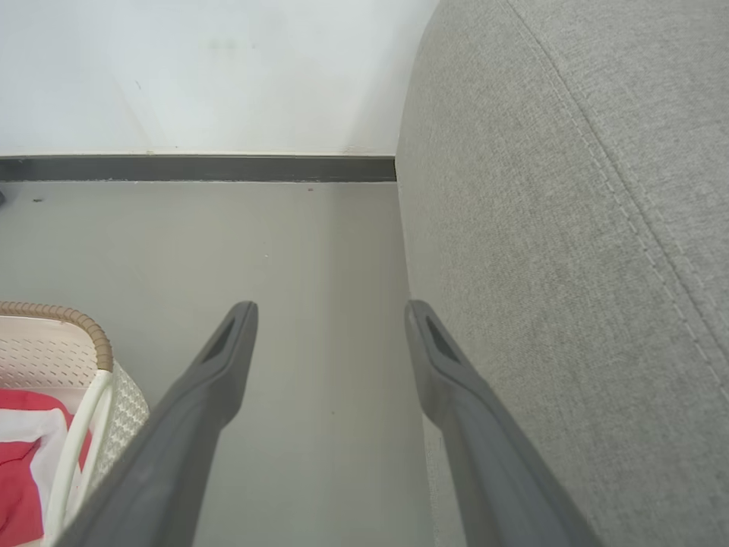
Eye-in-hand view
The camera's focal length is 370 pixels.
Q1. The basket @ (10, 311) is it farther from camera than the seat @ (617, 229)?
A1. Yes

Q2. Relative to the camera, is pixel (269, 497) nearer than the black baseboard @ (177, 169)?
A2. Yes

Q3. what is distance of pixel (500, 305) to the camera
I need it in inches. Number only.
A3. 7.0

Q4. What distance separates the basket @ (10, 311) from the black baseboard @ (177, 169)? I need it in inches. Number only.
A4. 14.5

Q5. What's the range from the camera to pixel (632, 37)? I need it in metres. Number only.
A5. 0.182

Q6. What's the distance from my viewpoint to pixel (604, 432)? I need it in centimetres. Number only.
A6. 11.7

